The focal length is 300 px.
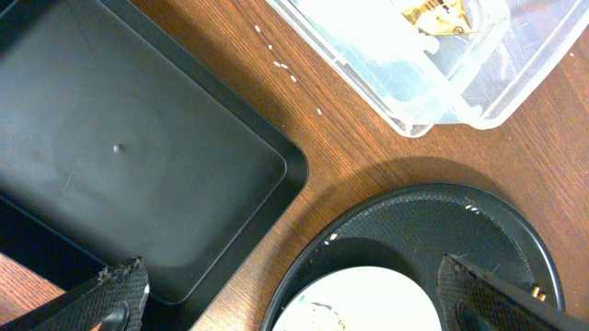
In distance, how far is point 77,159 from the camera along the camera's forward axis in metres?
0.239

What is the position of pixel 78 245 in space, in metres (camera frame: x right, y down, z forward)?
(-0.178, 0.065, 0.242)

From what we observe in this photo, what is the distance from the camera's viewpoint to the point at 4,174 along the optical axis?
0.749 feet

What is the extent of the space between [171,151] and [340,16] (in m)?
0.189

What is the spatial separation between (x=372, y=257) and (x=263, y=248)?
112mm

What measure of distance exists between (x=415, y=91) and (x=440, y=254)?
18.6cm

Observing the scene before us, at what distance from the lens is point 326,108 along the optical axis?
0.953ft

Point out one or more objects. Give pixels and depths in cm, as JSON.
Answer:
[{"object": "small black tray", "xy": [121, 157], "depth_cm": 24.7}, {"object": "plate", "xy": [369, 299], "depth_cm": 29.8}]

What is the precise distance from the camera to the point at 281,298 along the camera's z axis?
27.0 centimetres

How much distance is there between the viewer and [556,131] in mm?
364

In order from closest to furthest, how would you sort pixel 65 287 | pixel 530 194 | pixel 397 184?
1. pixel 65 287
2. pixel 397 184
3. pixel 530 194

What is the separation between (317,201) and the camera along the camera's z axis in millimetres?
291

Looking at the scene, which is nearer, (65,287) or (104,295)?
(104,295)

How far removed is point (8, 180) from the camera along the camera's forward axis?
22.9 centimetres

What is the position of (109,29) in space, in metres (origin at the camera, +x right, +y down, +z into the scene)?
(-0.152, -0.111, 0.241)

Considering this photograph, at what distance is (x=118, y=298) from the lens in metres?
0.080

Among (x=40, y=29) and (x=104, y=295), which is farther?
(x=40, y=29)

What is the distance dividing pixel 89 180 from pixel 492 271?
42.3 cm
